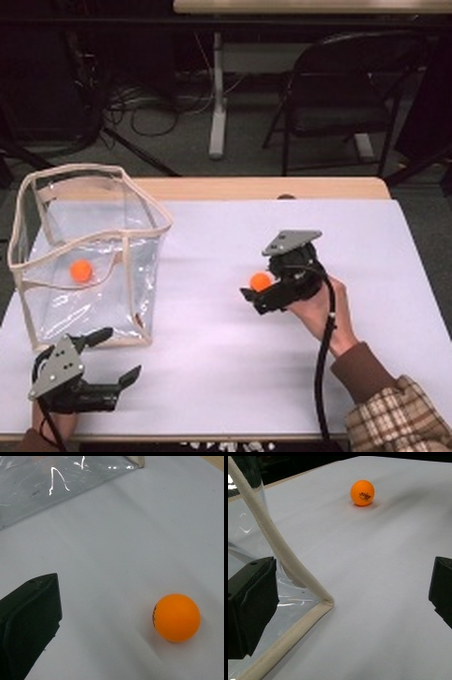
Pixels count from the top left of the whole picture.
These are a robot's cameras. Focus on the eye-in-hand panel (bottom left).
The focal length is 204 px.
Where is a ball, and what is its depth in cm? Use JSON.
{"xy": [176, 618], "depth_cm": 15.6}
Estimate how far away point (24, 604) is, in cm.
6.3
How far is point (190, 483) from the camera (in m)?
0.30
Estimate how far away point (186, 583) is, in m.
0.21
